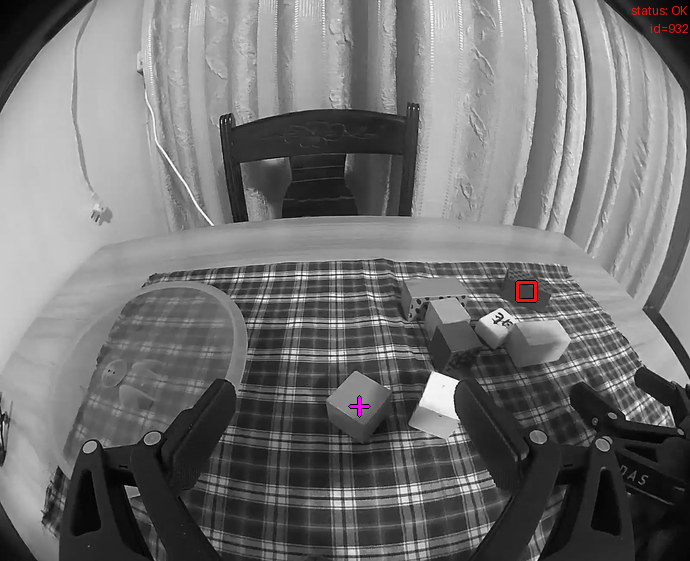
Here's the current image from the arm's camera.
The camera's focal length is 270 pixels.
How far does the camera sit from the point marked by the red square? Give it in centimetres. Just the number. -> 25.2
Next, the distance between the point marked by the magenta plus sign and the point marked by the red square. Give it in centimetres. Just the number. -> 23.5
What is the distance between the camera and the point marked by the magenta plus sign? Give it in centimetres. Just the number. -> 14.6
